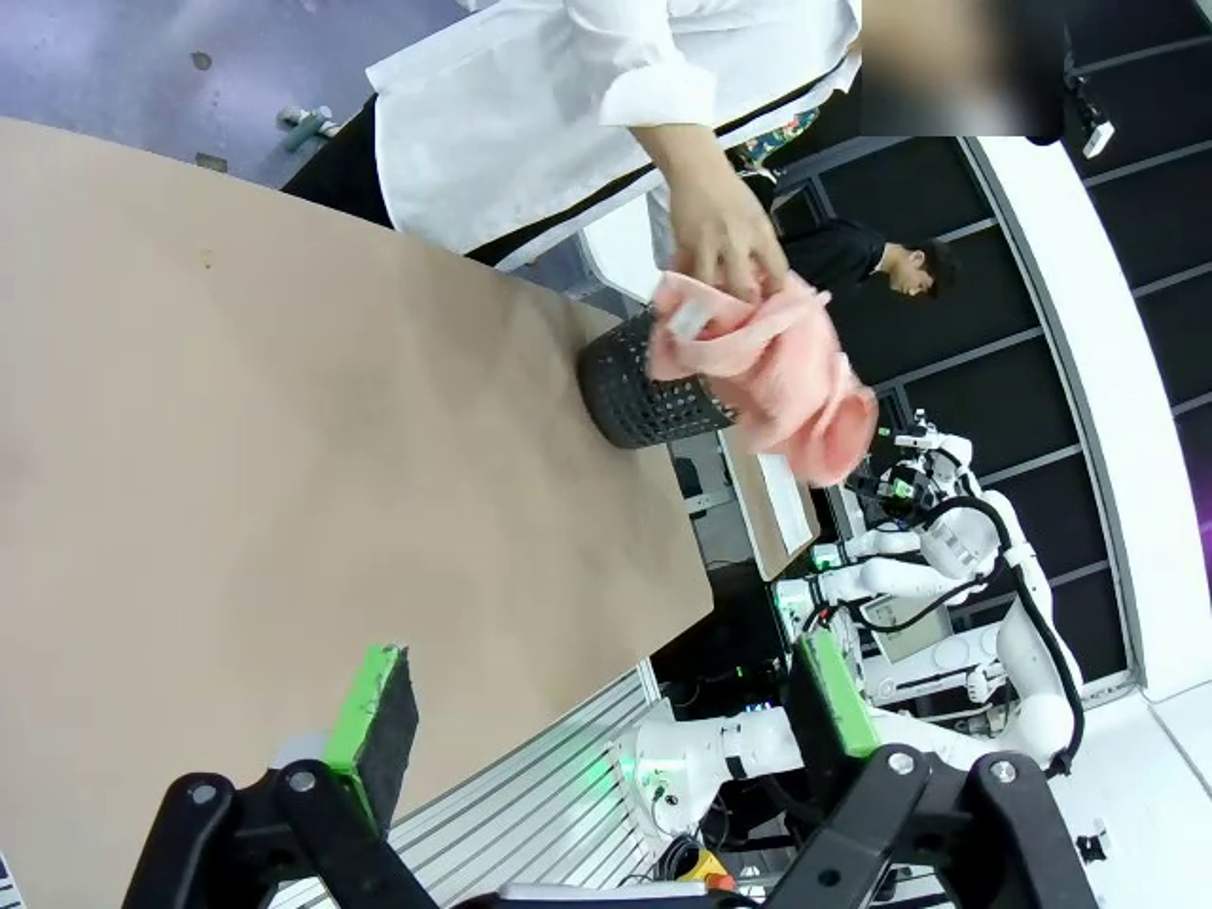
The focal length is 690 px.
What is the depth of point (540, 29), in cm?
67.9
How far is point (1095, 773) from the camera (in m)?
2.81
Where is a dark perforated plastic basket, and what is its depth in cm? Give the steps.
Location: (637, 411)
Endpoints: (599, 337), (677, 438)
Apparent size = √((677 - 599)² + (438 - 337)²) = 128 px
Real size ≈ 19.7 cm
Depth = focal length × real size / apparent size = 690 × 19.7 / 128 = 106.2 cm
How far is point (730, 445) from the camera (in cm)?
214.3
